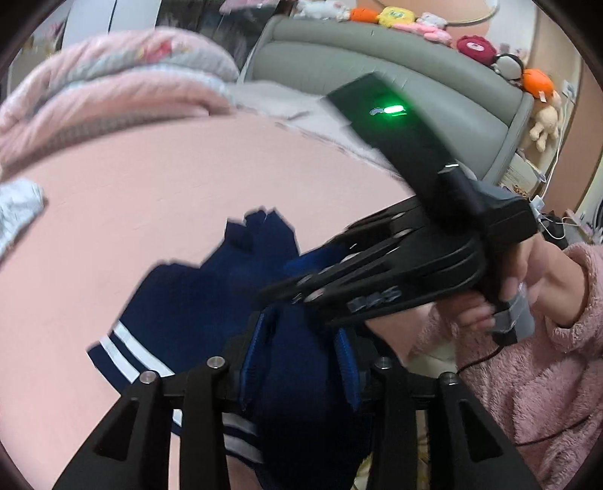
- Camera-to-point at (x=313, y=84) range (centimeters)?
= 106
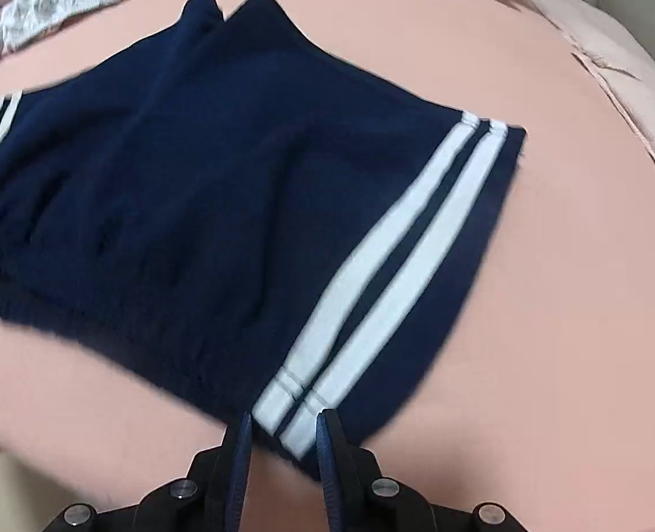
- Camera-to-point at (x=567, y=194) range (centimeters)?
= 22
